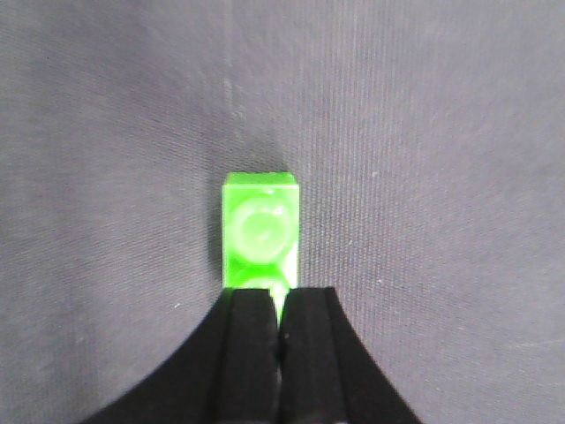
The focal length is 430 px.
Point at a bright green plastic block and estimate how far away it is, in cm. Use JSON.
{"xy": [259, 205], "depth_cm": 15.9}
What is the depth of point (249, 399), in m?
0.070
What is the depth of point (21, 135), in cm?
19.6
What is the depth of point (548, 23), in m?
0.190
